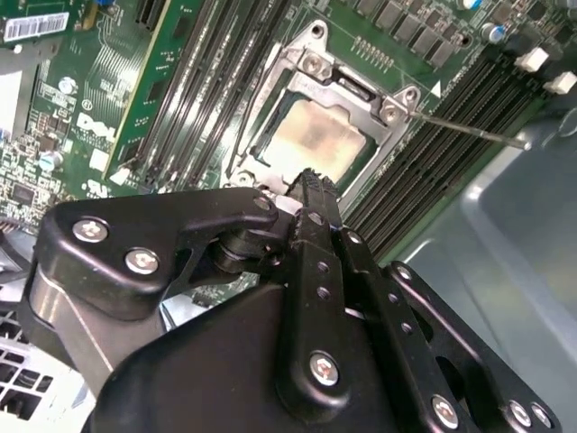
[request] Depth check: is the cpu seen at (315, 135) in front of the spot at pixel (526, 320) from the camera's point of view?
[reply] No.
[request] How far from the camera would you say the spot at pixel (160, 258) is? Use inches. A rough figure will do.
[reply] 3 in.
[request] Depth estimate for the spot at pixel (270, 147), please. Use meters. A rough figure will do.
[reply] 0.19 m.
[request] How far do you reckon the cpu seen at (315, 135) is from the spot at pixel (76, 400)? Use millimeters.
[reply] 191 mm.
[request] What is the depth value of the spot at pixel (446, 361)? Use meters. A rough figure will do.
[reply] 0.10 m.
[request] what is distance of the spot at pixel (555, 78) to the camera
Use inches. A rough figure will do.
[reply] 6 in.
